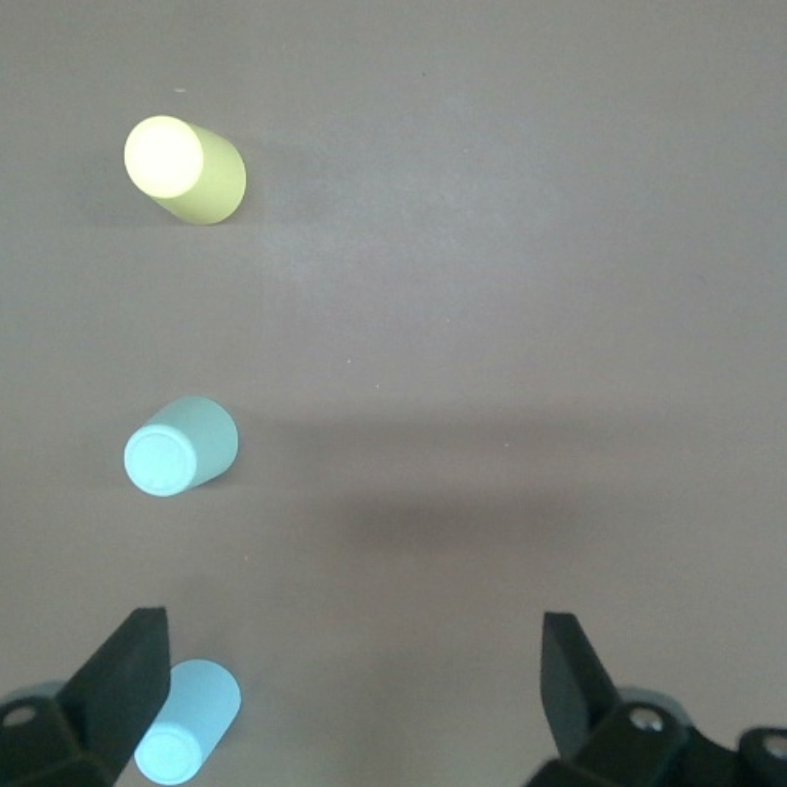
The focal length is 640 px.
Operator: From the fingertips, how far forward (along the gripper axis) is the blue cup located at (x=187, y=443)? Roughly is fine. Reply in plain English.
Robot: Still 32 cm.
Operator: left or right to line up w/ the blue cup located at (x=187, y=443)? Reply in plain English.
Robot: The answer is left.
